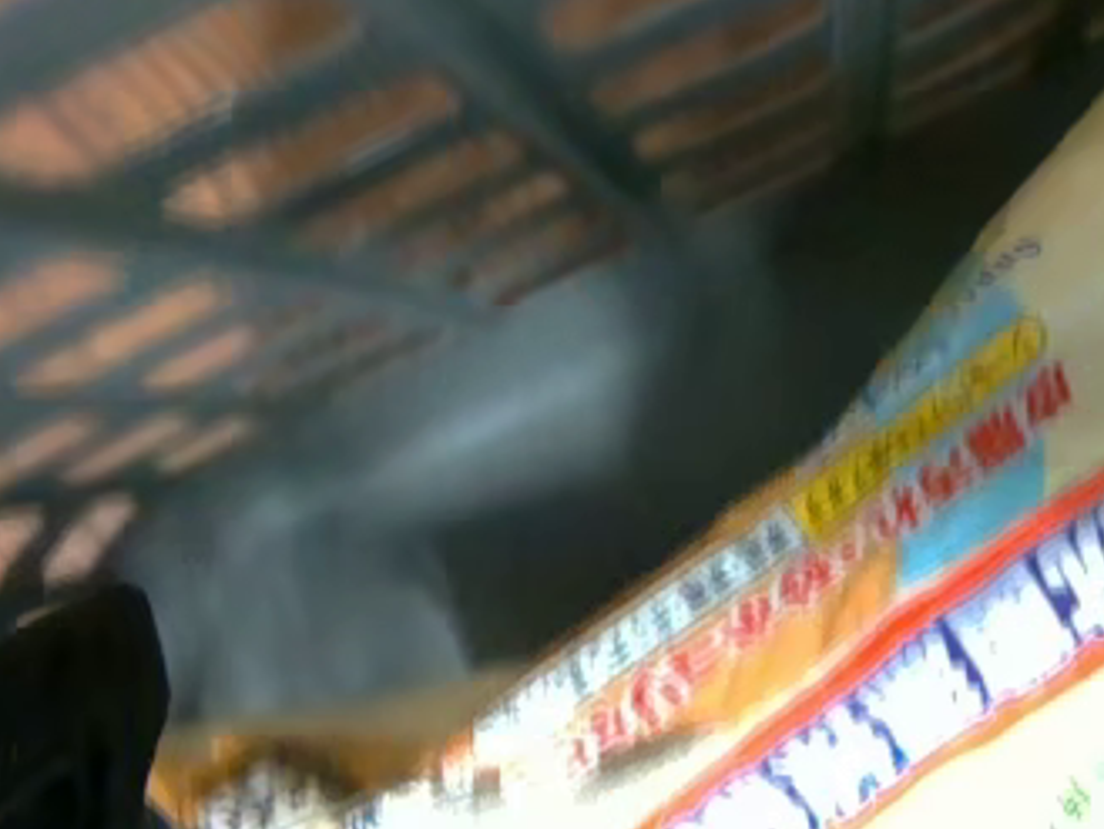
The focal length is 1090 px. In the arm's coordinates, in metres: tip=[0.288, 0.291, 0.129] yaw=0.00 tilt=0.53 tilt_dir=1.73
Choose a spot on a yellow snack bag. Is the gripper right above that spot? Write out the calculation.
Yellow snack bag: pixel (1062, 468)
Going straight down, the gripper lands at: (720, 477)
Gap right in the picture ≈ 0.046 m
Gap up in the picture ≈ 0.012 m
Picture right, in the arm's axes = (cos(yaw), sin(yaw)) = (cos(0.00), sin(0.00)) = (1.000, 0.000)
Picture up, in the arm's axes = (-sin(yaw), cos(yaw)) = (0.000, 1.000)
Move = gap right × picture right + gap up × picture up = 0.046 × (1.000, 0.000) + 0.012 × (0.000, 1.000) = (0.046, 0.012) m
Goal = tip + move = (0.288, 0.291) + (0.046, 0.012) = (0.334, 0.303) m
Distance to move = √(0.046² + 0.012²) = 0.048 m
Lined up (within 0.02 m)? 0.048 ≥ 0.02, so no
